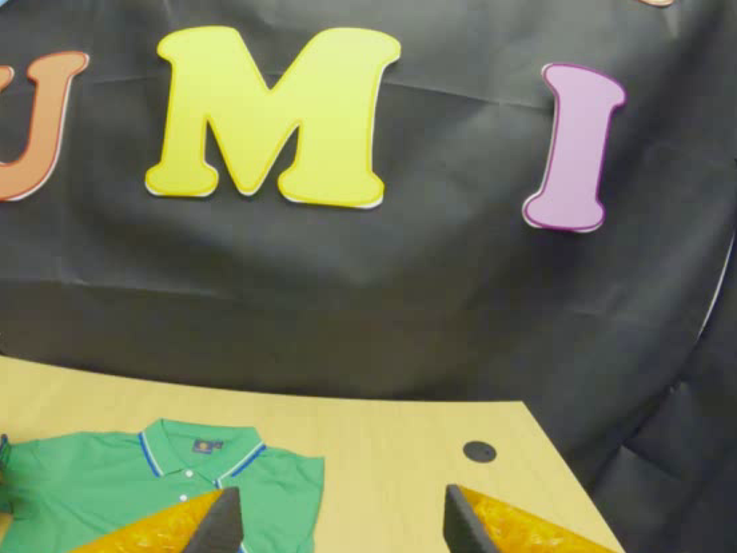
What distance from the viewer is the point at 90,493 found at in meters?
0.371

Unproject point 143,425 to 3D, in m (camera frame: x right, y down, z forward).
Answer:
(-0.334, 0.247, 0.537)

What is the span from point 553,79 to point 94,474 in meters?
0.921

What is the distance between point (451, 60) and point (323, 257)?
396 millimetres

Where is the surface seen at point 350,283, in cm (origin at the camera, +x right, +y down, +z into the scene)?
(-2.7, 1.2, 64.3)

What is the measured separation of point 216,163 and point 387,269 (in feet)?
1.013

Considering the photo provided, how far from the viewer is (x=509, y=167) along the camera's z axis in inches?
23.93

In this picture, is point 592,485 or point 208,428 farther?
point 592,485

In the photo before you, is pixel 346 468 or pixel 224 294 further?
pixel 224 294

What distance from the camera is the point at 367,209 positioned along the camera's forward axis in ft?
2.011

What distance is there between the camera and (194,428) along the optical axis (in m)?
0.551

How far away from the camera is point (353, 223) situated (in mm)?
616

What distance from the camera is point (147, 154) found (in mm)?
548

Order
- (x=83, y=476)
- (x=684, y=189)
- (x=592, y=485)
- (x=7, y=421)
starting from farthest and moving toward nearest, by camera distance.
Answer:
1. (x=592, y=485)
2. (x=684, y=189)
3. (x=7, y=421)
4. (x=83, y=476)

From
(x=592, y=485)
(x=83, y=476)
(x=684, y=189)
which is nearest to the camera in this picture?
(x=83, y=476)

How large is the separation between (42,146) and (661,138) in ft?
3.471

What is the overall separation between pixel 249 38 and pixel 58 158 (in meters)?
0.360

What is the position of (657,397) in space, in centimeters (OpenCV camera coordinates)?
(66.7, 29.1, 77.6)

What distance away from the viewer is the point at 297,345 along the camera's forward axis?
0.670 m

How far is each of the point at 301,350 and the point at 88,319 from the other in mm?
372

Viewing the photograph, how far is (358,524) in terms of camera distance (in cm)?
43.0

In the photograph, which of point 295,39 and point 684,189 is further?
point 684,189

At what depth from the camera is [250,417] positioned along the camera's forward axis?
0.616m
